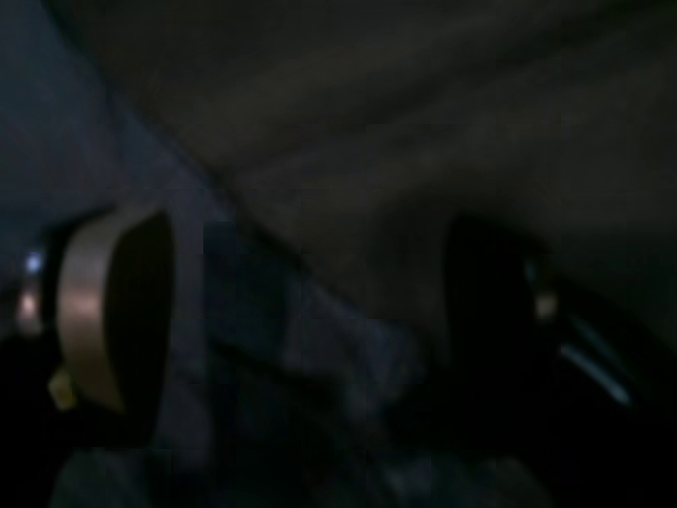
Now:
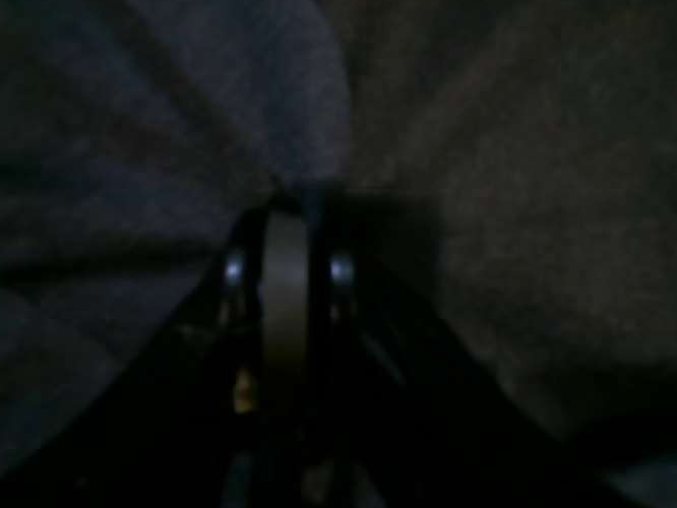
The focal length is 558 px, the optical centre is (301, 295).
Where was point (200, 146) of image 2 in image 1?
out of view
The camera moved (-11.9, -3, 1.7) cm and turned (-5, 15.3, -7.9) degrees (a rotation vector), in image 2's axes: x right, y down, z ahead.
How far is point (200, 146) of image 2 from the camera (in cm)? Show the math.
Match in image 1: out of view, so can't triangulate
Depth by eye ≈ 12.9 cm
